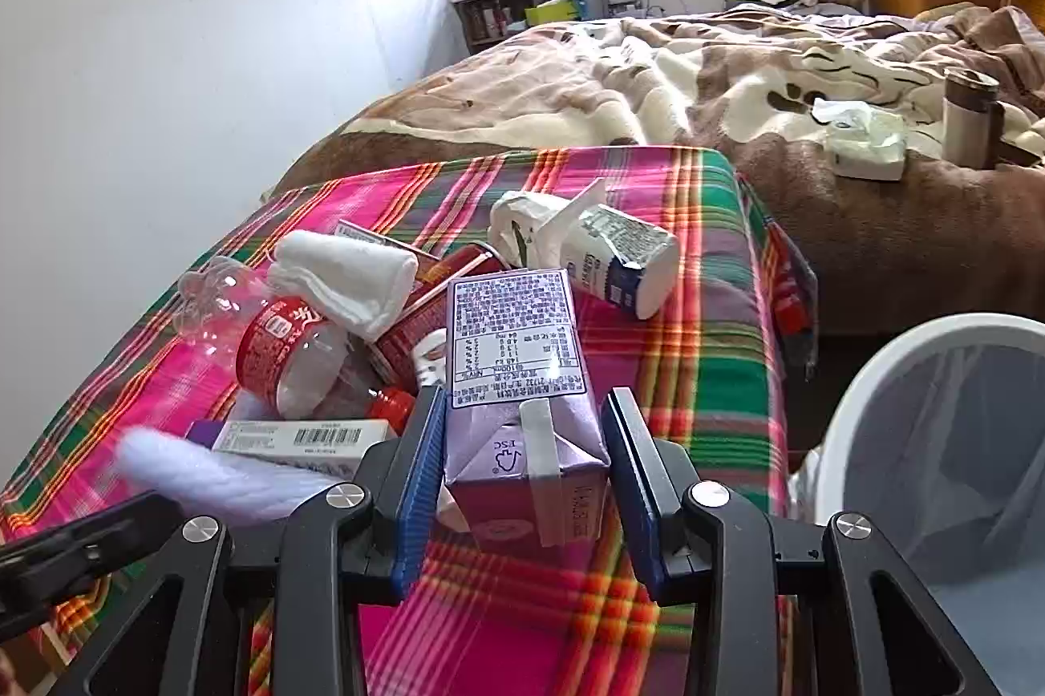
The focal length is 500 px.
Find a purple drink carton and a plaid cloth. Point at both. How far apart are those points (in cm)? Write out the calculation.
Purple drink carton: at (524, 382), depth ~ 11.4 cm
Plaid cloth: at (532, 671), depth ~ 12.9 cm
Difference across the image ~ 10.9 cm
Depth difference = 12.9 - 11.4 = 1.5 cm
Total distance = sqrt(difference across the image**2 + depth difference**2) = sqrt(10.9**2 + 1.5**2) = 11.0 cm
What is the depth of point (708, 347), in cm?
23.5
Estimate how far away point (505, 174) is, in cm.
46.0
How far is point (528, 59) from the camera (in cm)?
111.3
